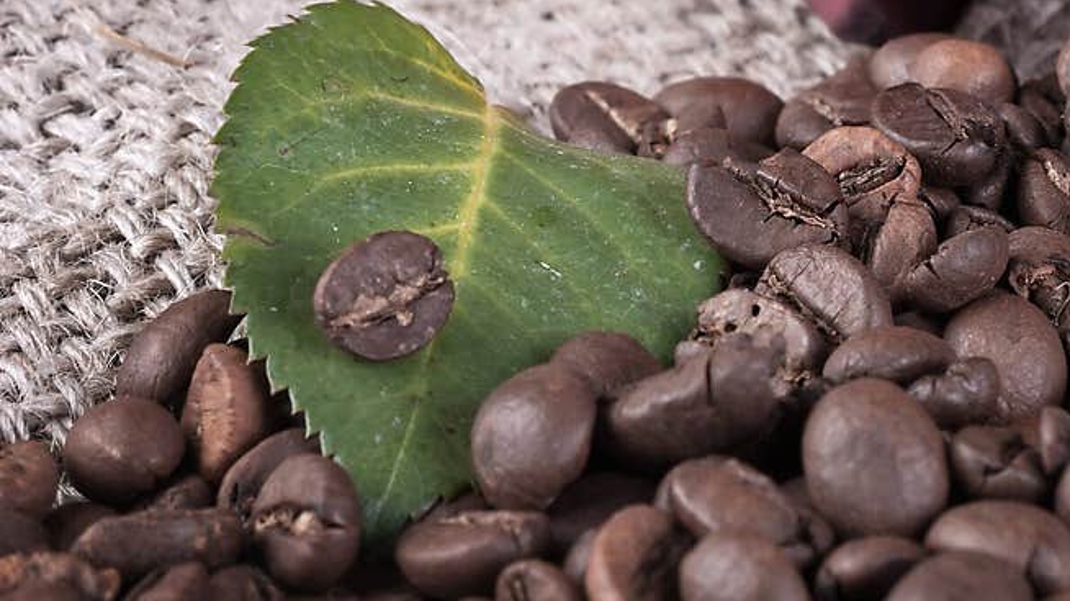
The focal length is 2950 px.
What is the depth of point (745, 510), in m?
0.216
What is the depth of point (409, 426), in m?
0.235
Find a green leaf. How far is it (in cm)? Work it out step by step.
Position in the image: (455, 187)
Endpoints: (229, 99), (666, 354)
Size in the image = √((666 - 229)² + (354 - 99)²) = 506 px
Real size ≈ 4.3 cm
Depth = focal length × real size / size in the image = 2950 × 4.3 / 506 = 25.1 cm
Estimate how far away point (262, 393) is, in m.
0.240
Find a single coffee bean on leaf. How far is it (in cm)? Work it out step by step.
Position in the image: (385, 295)
Endpoints: (321, 329), (444, 264)
Size in the image = √((444 - 321)² + (329 - 264)²) = 139 px
Real size ≈ 1.1 cm
Depth = focal length × real size / size in the image = 2950 × 1.1 / 139 = 23.3 cm
